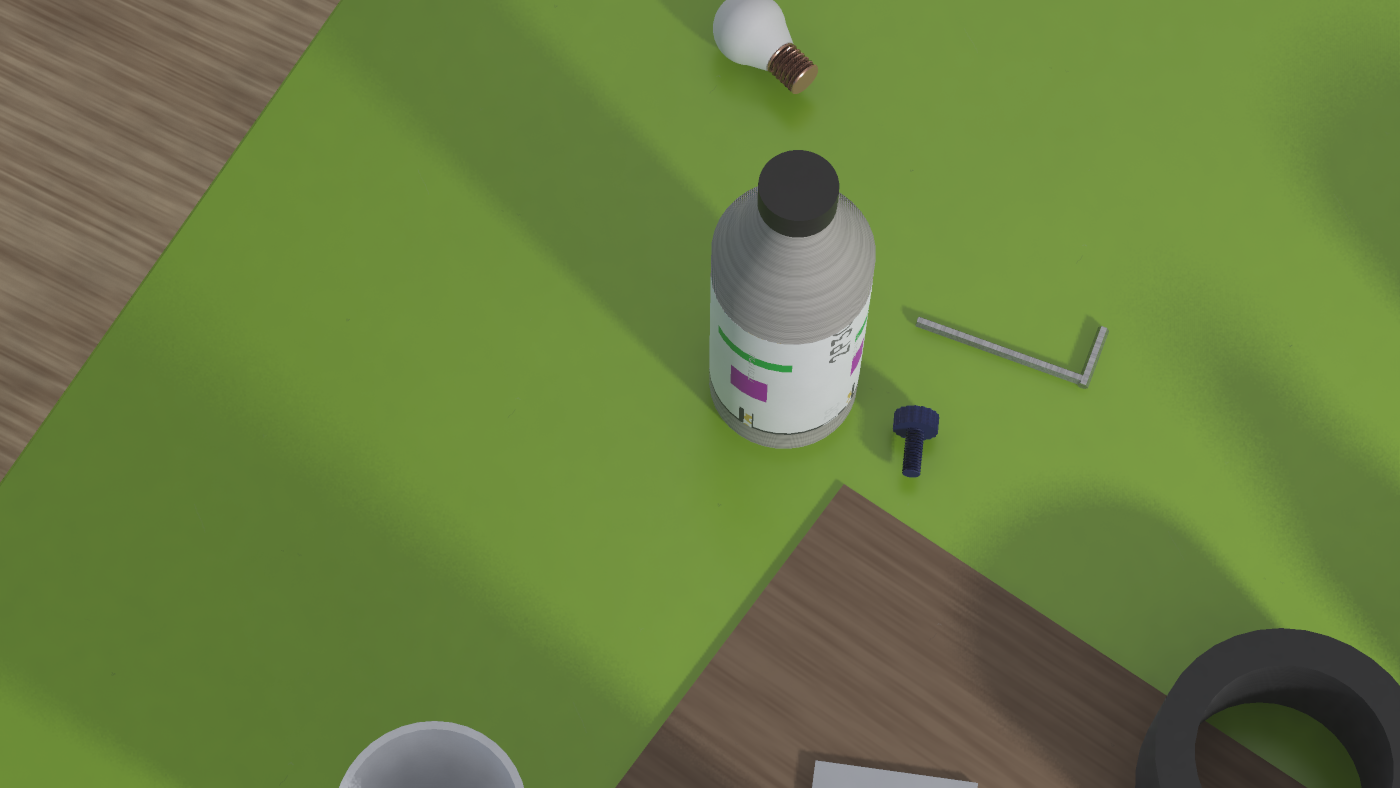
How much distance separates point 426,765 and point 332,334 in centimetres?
23.4

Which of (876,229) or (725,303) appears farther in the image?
(876,229)

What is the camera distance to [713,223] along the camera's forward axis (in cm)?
111.8

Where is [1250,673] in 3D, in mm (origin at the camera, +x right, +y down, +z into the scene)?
(215, 109, 983)

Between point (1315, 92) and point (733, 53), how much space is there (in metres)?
0.27

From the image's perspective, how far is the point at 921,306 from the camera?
3.612ft

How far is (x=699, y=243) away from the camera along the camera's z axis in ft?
3.65

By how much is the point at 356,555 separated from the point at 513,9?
27.5cm

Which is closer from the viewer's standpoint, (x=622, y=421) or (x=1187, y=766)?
(x=1187, y=766)

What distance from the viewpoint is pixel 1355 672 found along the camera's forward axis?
0.98 m

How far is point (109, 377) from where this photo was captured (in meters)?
1.08

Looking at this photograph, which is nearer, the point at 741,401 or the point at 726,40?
the point at 741,401

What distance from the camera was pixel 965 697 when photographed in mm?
1025

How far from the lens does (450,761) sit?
0.94 metres

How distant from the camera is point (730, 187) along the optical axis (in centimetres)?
112.5

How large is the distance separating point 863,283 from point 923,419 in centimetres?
10.9

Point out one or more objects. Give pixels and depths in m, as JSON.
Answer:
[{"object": "bolt", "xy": [915, 433], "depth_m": 1.061}, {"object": "bottle", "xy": [789, 304], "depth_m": 0.958}]

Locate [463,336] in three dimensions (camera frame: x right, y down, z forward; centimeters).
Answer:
(-10.3, -2.5, 109.4)
